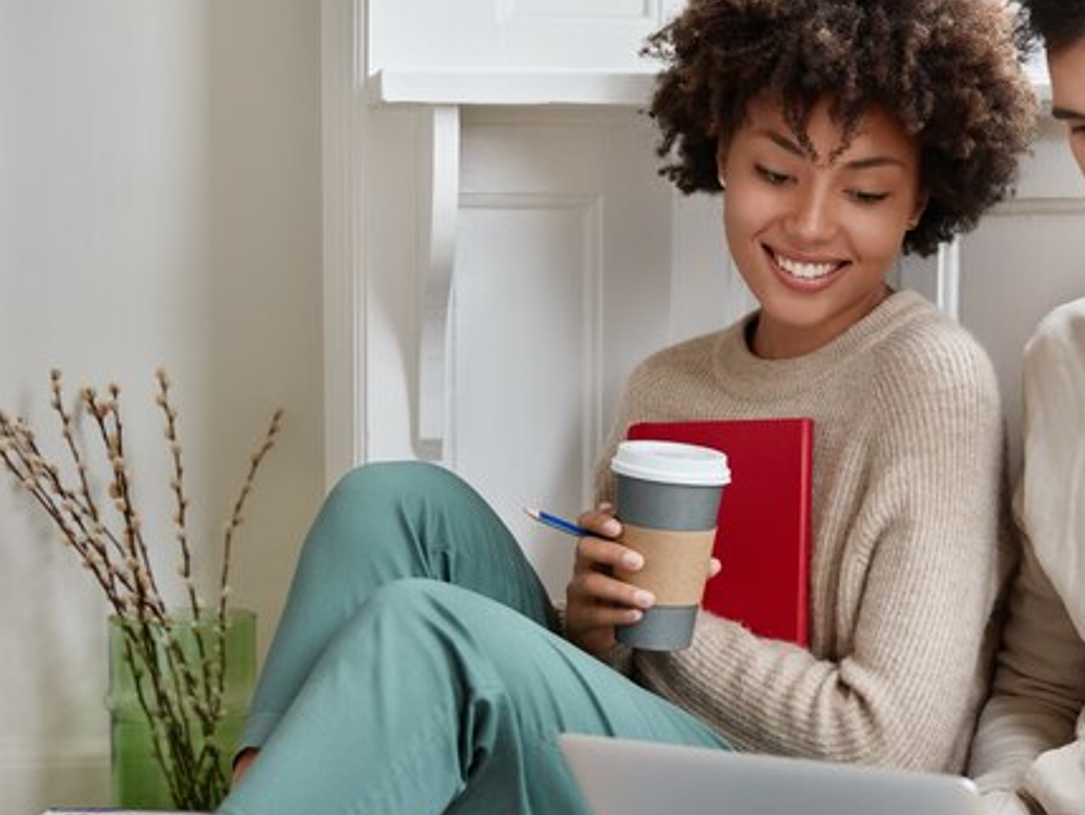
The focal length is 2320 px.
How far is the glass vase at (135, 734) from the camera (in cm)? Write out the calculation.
Edge pixels: (114, 619), (114, 803)
Physical size ≈ 21.5 cm
Apparent size = 803 − 619 = 184 px
Depth = focal length × physical size ÷ apparent size = 2320 × 21.5 ÷ 184 = 271.1 cm
